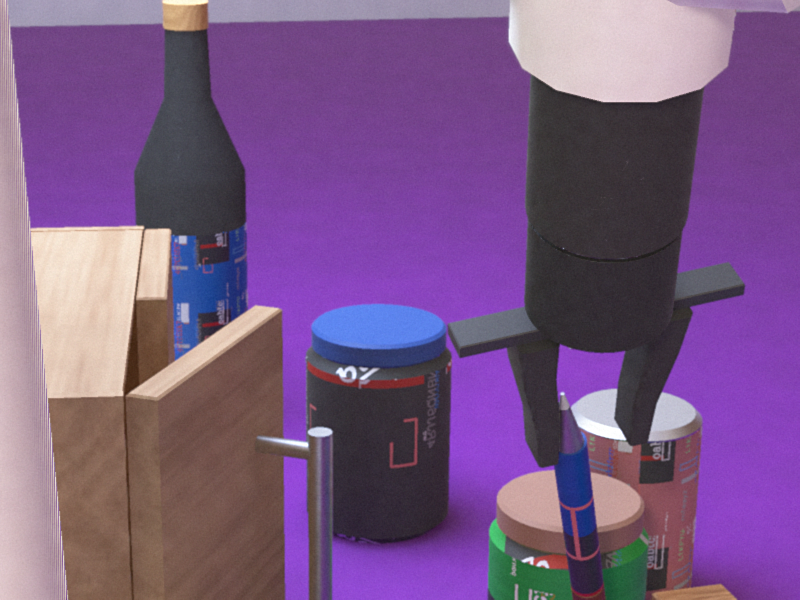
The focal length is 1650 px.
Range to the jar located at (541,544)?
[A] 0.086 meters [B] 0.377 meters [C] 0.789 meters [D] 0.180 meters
[C] 0.789 meters
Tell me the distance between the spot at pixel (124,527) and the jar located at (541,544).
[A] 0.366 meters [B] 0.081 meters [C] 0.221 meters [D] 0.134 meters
[C] 0.221 meters
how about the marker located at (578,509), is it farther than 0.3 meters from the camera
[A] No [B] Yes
[B] Yes
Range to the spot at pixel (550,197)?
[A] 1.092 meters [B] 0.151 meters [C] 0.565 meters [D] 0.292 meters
[C] 0.565 meters
